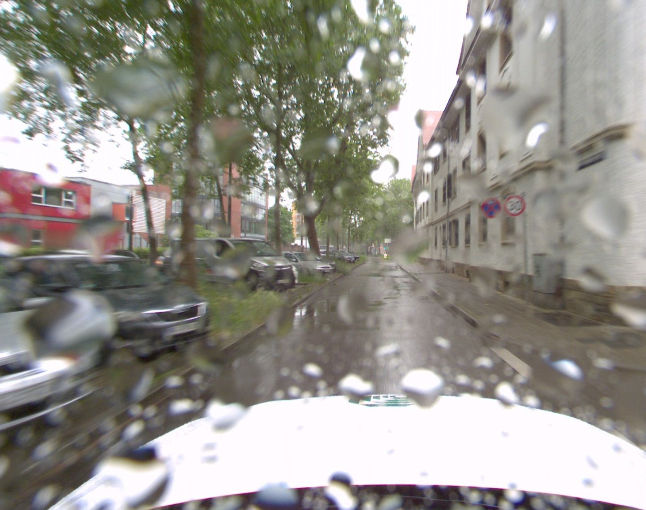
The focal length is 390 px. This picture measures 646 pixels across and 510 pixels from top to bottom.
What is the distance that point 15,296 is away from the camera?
3.55 metres

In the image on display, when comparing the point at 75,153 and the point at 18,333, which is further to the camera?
the point at 75,153

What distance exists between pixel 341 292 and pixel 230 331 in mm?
7204

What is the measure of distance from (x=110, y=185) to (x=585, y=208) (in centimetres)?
4339

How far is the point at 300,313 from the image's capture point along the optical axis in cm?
919

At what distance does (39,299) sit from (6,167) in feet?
135

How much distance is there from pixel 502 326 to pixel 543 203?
15.7ft

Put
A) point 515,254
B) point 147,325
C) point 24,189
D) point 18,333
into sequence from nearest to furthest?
point 18,333
point 147,325
point 515,254
point 24,189

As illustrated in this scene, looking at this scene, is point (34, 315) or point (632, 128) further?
point (632, 128)

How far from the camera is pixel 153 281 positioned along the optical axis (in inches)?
233

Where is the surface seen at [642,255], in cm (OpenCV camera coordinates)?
(607, 1, 669)

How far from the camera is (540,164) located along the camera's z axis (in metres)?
9.72

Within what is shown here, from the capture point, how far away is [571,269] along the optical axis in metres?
8.45

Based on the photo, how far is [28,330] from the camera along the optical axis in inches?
134

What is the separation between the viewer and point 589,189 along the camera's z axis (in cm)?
768

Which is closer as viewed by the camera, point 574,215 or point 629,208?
point 629,208

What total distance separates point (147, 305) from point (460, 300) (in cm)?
762

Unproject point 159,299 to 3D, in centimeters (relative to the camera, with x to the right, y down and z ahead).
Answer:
(-221, 60, 583)

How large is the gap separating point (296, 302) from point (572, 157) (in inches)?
312

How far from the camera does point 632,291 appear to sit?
21.8 ft

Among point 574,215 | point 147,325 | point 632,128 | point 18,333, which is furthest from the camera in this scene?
point 574,215

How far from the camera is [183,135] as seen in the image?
9.87 m

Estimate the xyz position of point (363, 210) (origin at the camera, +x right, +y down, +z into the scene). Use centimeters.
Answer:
(485, -503, 4429)
